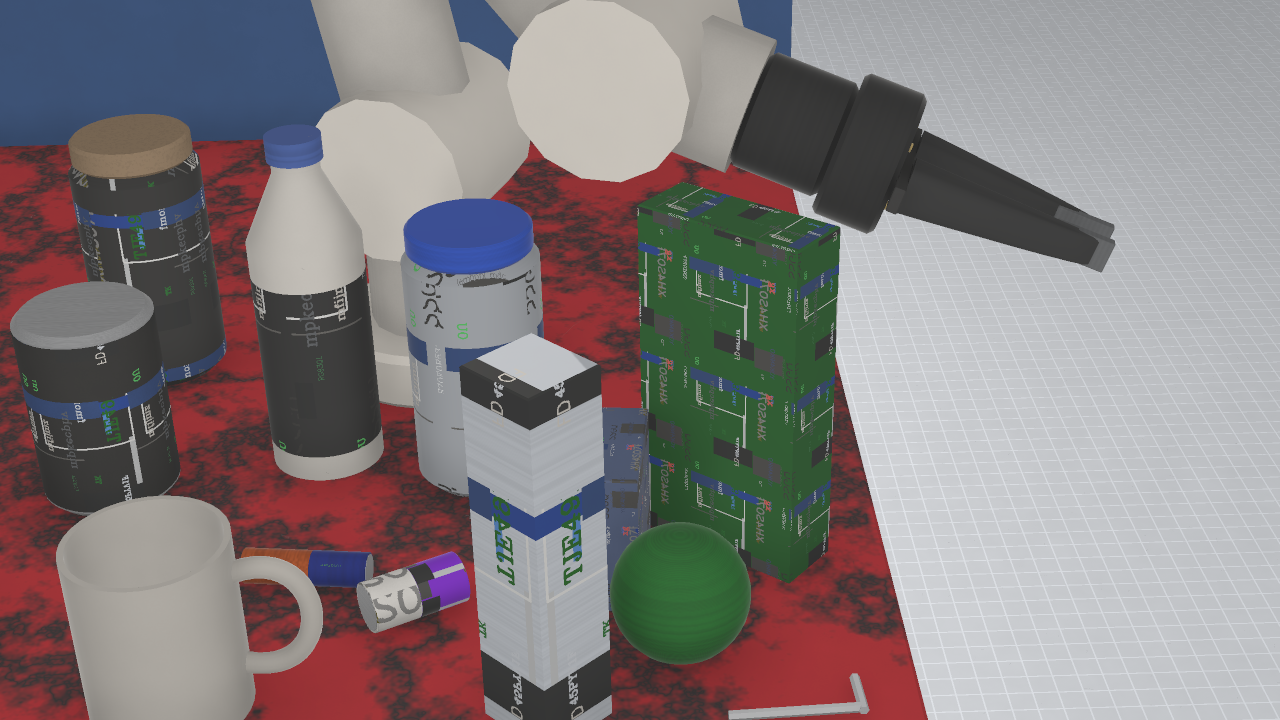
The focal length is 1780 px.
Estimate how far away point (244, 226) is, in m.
1.31
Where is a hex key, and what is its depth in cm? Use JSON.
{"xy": [808, 709], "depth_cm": 81.0}
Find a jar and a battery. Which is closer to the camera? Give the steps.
Jar: at (151, 230), depth ≈ 104.2 cm
Battery: at (413, 592), depth ≈ 86.7 cm
Comparison: 86.7 < 104.2
Closer to the camera: battery
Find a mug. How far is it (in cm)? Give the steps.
Location: (174, 622)
Edges: (66, 608), (321, 608)
Size in pixels = 321 - 66 = 255 px
Physical size ≈ 10.9 cm
Depth = focal length × physical size / size in pixels = 1780 × 10.9 / 255 = 76.1 cm
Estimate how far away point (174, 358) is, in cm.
108.3
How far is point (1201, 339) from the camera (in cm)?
272.6
